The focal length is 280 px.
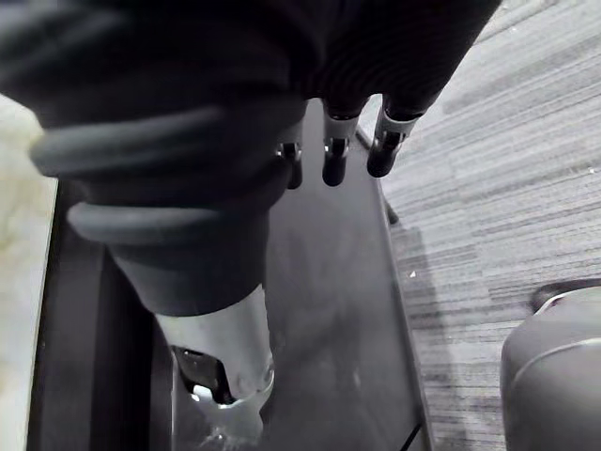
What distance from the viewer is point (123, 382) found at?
0.238 ft

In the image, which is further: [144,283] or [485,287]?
[485,287]

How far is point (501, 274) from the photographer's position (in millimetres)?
531

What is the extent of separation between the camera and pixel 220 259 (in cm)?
6.0

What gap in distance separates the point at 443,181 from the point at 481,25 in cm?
63.4

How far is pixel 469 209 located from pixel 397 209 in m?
0.14

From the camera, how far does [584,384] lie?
6.55 inches

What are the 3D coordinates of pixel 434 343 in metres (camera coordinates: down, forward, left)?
(0.215, 0.575, -0.284)

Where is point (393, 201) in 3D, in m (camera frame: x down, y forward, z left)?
(-0.085, 0.684, -0.241)

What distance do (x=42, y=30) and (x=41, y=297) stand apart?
5.6cm

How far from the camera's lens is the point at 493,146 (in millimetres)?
581

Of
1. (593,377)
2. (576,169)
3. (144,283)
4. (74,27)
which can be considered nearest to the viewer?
(74,27)

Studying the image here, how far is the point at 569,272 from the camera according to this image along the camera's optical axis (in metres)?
0.48

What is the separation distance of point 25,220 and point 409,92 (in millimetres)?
132

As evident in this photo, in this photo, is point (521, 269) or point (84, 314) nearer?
point (84, 314)

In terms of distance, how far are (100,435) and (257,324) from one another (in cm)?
4.3

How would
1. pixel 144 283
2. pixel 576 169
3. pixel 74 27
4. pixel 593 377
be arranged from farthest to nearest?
pixel 576 169 > pixel 593 377 > pixel 144 283 > pixel 74 27

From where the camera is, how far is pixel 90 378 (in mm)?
67

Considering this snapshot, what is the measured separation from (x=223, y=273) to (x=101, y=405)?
0.04 metres

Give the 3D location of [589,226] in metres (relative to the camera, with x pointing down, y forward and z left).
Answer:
(-0.017, 0.472, -0.497)

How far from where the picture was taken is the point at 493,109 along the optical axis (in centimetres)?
59.5

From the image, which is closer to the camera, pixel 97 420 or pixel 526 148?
pixel 97 420

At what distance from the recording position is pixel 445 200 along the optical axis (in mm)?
615
